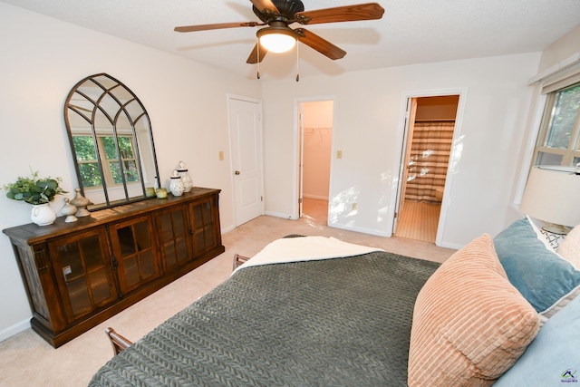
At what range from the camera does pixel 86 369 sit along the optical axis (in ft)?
5.15

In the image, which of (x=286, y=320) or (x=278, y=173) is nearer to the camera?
(x=286, y=320)

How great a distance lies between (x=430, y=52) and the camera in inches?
103

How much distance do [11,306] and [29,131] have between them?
4.31ft

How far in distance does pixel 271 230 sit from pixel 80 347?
8.30 ft

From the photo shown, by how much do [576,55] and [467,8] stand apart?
0.99 meters

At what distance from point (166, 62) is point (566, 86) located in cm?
388

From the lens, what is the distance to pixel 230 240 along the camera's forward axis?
3500 millimetres

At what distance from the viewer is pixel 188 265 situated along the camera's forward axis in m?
2.65

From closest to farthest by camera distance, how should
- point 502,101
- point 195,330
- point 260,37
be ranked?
1. point 195,330
2. point 260,37
3. point 502,101

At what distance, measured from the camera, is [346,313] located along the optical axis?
1.18 m

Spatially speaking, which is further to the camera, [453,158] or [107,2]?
[453,158]

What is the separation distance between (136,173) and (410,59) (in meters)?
3.31

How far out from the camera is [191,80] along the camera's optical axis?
2967 mm

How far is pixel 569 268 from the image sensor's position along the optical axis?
2.73ft

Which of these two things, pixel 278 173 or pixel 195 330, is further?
pixel 278 173

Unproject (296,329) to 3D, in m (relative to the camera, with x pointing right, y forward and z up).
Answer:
(0.03, 1.09, -0.61)

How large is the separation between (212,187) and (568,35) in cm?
396

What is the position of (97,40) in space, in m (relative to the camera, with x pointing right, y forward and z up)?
(-1.68, 2.11, 1.33)

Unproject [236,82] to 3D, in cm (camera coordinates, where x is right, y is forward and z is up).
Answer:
(-80, 359, 164)

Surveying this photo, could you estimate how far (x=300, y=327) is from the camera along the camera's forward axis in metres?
1.10

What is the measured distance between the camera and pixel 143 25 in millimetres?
2025

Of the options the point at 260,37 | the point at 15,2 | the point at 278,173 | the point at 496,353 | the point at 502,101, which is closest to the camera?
the point at 496,353
